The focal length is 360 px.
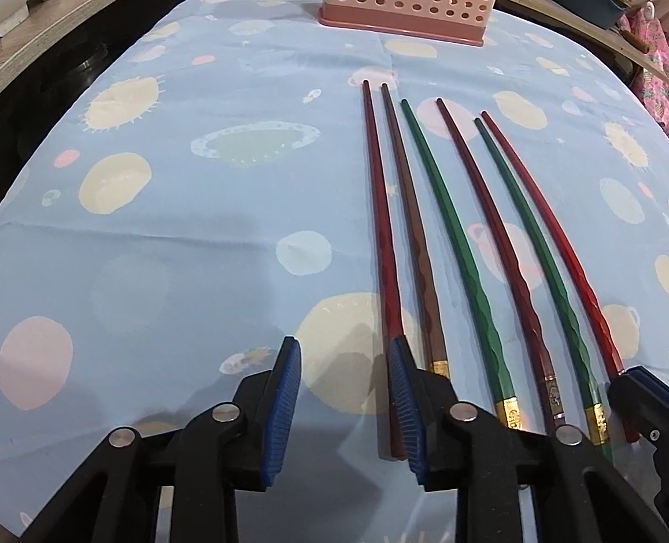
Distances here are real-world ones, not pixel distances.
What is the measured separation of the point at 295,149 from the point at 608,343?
0.671ft

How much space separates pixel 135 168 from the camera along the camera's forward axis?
0.581 ft

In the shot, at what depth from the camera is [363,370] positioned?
0.135m

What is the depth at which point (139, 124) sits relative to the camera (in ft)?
0.648

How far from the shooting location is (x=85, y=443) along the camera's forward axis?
10.5 cm

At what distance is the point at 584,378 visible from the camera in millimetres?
135

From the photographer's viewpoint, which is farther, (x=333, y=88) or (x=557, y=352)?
(x=333, y=88)

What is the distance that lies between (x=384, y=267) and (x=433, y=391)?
0.255 feet

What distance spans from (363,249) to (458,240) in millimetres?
48

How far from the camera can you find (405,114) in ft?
0.726

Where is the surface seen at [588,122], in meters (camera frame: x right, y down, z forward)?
(0.249, -0.143, 0.259)

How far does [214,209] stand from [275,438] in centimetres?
12.1

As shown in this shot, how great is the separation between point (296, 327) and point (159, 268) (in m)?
0.069

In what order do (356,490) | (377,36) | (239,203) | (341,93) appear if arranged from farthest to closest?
1. (377,36)
2. (341,93)
3. (239,203)
4. (356,490)

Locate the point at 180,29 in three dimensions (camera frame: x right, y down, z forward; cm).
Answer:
(-16.4, -24.9, 28.1)

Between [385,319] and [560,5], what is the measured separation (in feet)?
3.036

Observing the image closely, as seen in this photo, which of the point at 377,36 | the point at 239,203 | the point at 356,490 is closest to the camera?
the point at 356,490

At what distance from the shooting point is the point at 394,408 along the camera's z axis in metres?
0.128

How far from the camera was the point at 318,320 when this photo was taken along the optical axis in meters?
0.144

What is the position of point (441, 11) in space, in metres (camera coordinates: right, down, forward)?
(0.109, -0.266, 0.282)

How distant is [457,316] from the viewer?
15.0cm

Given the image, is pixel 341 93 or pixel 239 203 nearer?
pixel 239 203

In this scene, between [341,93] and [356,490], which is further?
[341,93]
